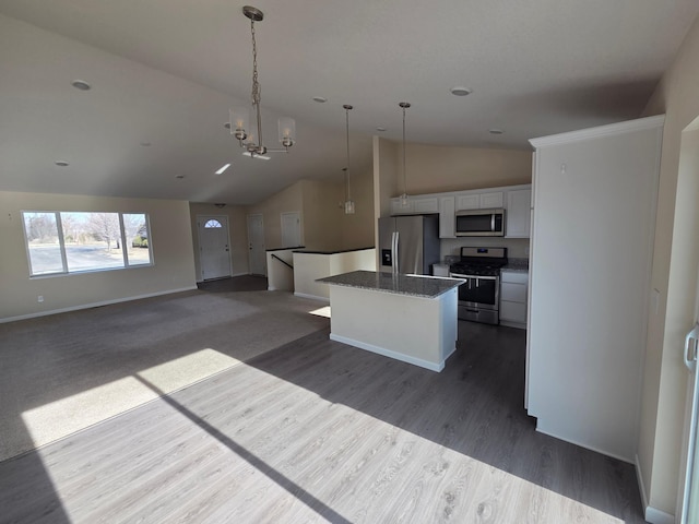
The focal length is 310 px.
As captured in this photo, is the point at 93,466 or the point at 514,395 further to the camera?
the point at 514,395

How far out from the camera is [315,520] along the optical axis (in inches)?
65.7

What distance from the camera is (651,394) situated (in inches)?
67.5

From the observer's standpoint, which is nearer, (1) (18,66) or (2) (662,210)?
(2) (662,210)

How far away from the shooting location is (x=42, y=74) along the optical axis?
3.28 metres

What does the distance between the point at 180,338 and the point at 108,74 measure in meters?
3.39

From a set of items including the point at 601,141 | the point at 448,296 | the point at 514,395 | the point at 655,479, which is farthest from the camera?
the point at 448,296

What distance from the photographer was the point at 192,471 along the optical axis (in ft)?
6.70

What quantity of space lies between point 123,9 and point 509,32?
2598 millimetres

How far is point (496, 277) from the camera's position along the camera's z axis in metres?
4.59

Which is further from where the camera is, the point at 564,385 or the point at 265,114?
the point at 265,114

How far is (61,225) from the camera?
6191 mm

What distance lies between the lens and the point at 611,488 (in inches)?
71.9

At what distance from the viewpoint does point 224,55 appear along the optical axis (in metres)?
2.72

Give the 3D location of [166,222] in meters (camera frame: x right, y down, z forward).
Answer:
(-4.57, -1.00, 7.73)

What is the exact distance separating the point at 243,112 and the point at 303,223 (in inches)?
243

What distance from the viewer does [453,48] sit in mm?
1954

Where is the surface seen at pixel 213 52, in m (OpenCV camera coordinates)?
(-1.19, -1.82, 2.70)

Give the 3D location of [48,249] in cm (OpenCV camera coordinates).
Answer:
(-592, -25, 609)

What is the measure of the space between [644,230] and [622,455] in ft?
4.85

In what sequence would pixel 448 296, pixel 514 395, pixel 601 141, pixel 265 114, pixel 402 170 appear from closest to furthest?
pixel 601 141 → pixel 514 395 → pixel 448 296 → pixel 265 114 → pixel 402 170

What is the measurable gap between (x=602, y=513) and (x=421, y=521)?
38.6 inches

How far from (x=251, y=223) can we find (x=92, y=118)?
6.00m
